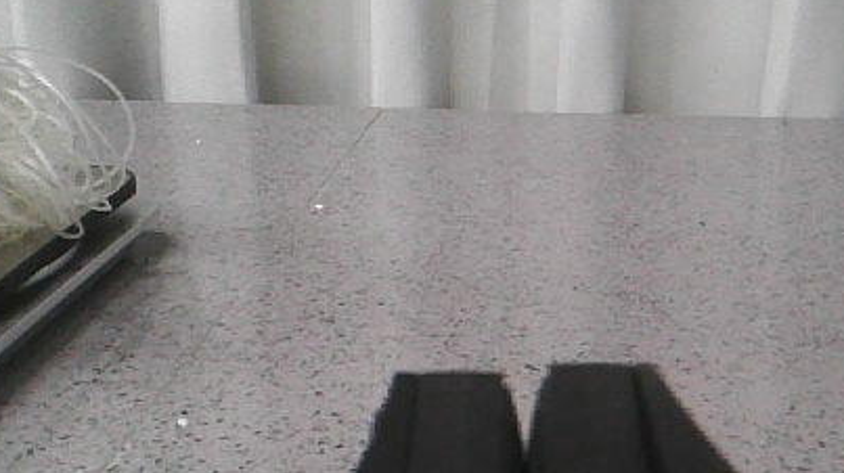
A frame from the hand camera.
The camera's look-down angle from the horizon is 22 deg.
